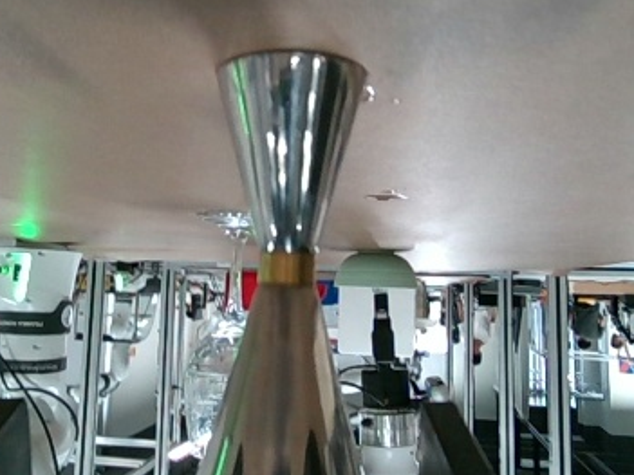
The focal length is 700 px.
wrist-cam fingertip alignment to the jigger (cm; positive means right and down)	[1.5, -3.1]
the jigger offset from fingertips along pointing direction (cm)	1.4
